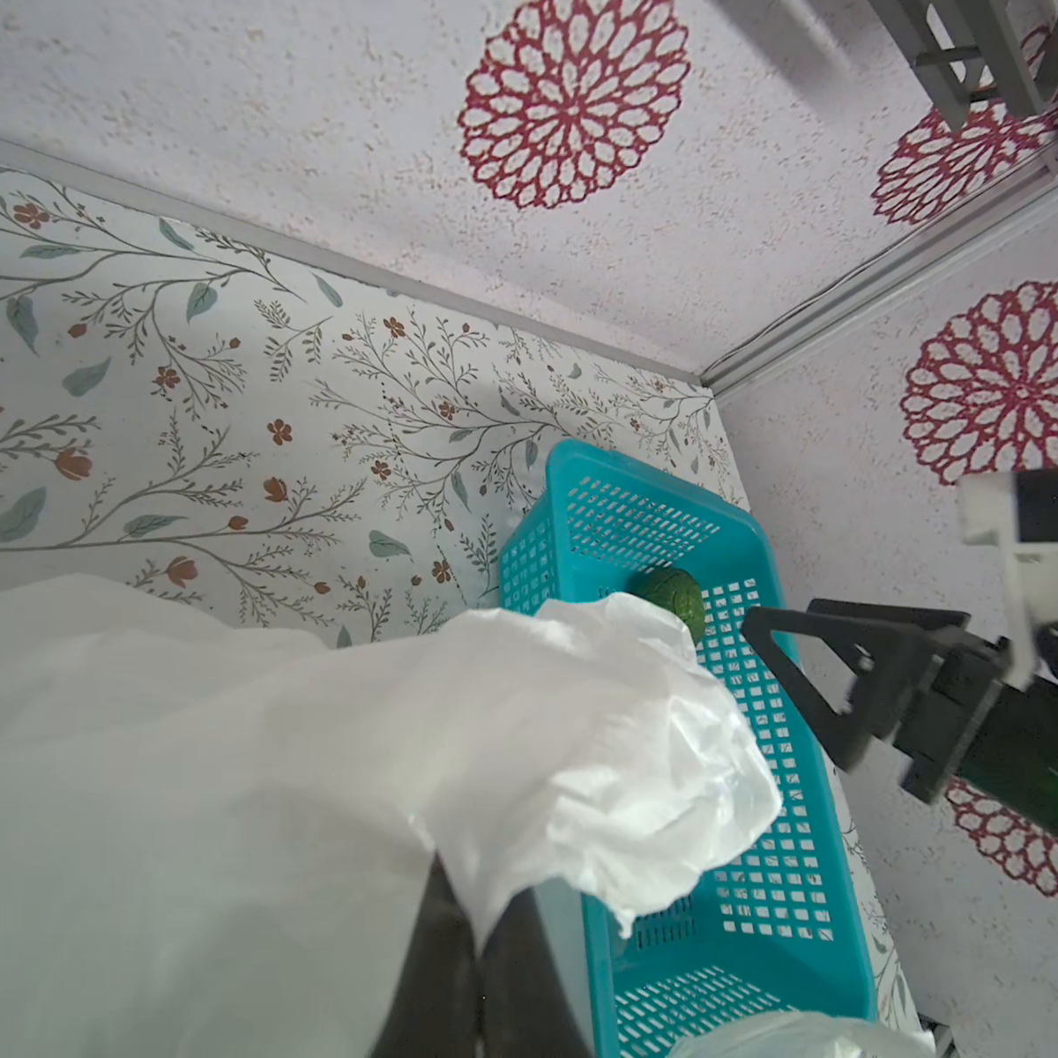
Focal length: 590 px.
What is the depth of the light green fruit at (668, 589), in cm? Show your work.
Actual span: about 6.2 cm
Edges: (647, 573), (705, 618)
Span in pixels = sqrt((705 - 647)^2 + (618 - 573)^2) = 73 px
Depth = focal length * actual span / span in pixels = 590 * 6.2 / 73 = 50.1 cm
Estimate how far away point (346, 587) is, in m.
0.374
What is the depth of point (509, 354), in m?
0.547
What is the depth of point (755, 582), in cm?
52.5
